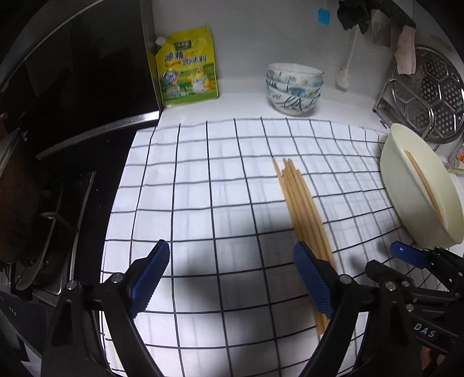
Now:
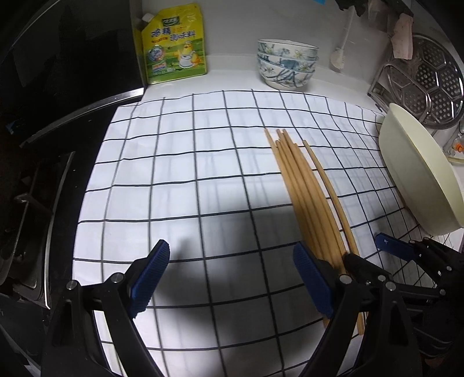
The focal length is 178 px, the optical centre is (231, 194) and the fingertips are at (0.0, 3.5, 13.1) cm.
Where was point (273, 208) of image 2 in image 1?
[276, 233]
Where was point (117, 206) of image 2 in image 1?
[142, 228]
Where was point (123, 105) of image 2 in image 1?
[141, 130]
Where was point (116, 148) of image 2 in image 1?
[138, 173]
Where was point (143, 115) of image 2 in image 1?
[161, 142]
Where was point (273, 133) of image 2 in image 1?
[279, 162]
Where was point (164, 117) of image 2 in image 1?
[181, 145]
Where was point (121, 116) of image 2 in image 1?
[140, 141]
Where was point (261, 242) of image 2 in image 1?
[265, 262]
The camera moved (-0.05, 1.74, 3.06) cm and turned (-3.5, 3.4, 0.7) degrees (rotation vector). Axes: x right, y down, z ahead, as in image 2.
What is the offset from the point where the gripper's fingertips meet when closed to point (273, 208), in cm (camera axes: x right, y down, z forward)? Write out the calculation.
In image 1: (276, 233)
Lens distortion: too large to triangulate
Depth by eye ~ 16.7 cm
Right of the camera = (x - centre x) * depth / focal length = (273 - 231) * 16.7 / 178 = 3.9 cm
Down from the camera = (y - centre y) * depth / focal length = (208 - 194) * 16.7 / 178 = 1.3 cm
From the fingertips = (right, down, depth) - fingertips = (3.9, 1.3, 16.7) - (0.0, 3.5, 13.1) = (3.9, -2.2, 3.6) cm
Would the fingertips close on that exact spot? no
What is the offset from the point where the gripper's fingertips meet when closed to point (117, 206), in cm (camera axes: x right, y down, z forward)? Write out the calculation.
In image 1: (142, 228)
Lens distortion: too large to triangulate
Depth by eye ~ 14.9 cm
Right of the camera ~ -11.3 cm
Down from the camera ~ 1.2 cm
From the fingertips = (right, down, depth) - fingertips = (-11.3, 1.2, 14.9) - (0.0, 3.5, 13.1) = (-11.3, -2.3, 1.8) cm
Would the fingertips close on that exact spot? no
